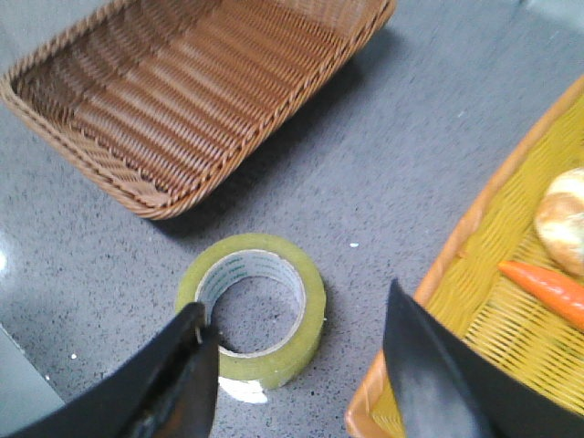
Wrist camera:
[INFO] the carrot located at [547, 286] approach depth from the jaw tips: 0.202 metres
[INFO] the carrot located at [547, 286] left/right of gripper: right
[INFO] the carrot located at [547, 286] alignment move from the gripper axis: 0.189 metres to the right and 0.103 metres down
